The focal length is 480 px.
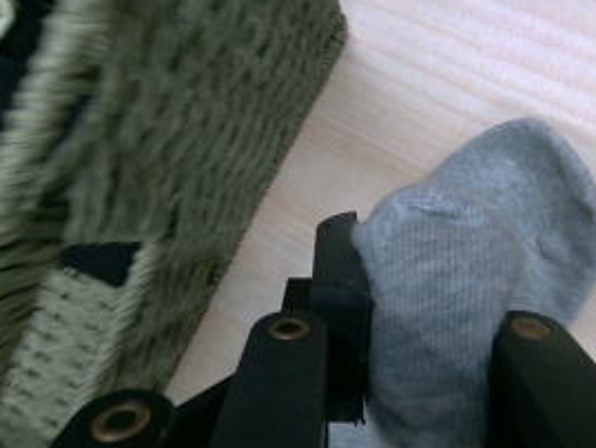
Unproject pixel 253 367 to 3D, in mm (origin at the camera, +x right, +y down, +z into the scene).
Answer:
(-6, 19, 65)

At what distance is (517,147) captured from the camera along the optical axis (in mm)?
157

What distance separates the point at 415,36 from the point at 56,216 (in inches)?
5.62

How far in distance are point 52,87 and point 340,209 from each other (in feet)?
0.415

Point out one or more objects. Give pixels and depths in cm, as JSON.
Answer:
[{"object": "grey sock", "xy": [473, 280], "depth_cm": 7.6}]

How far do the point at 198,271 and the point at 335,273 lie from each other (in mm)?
95

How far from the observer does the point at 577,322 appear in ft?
0.549

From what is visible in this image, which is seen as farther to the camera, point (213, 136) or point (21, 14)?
point (21, 14)

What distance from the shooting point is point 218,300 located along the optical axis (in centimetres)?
20.2

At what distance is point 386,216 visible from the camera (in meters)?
0.088

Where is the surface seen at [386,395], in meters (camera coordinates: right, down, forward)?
(0.015, 0.028, 0.078)

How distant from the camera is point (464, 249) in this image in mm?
79

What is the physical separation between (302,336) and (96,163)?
0.167 ft

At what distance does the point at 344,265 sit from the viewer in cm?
8.6

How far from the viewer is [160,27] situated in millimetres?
88

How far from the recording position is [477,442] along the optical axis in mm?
73

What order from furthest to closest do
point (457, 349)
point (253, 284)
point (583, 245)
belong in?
1. point (253, 284)
2. point (583, 245)
3. point (457, 349)

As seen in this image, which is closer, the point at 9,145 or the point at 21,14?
the point at 9,145
